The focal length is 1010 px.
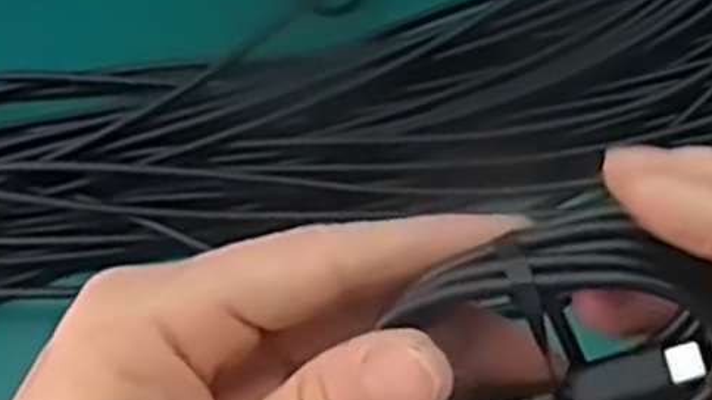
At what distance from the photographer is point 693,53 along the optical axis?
1.099 feet

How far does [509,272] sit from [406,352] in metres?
0.025

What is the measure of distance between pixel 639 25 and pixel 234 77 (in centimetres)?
13.9

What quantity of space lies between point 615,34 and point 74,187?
186mm

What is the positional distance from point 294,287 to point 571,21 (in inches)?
7.14

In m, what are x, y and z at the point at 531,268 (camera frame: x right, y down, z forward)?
(0.035, 0.013, 0.197)

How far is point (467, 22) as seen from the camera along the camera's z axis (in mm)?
356

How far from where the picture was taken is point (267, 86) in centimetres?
34.2

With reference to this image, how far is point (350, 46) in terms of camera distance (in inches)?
13.88

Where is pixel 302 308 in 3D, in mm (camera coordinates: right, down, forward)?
(-11, 22, 212)

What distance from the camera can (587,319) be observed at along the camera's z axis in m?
0.210

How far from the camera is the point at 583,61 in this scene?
342 mm

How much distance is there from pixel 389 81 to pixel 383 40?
1.8 centimetres

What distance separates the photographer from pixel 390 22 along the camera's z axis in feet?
1.182

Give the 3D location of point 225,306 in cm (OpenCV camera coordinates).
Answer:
(-2.5, 2.1, 20.7)

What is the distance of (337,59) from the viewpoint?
348 mm

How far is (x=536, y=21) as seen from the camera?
0.350 meters
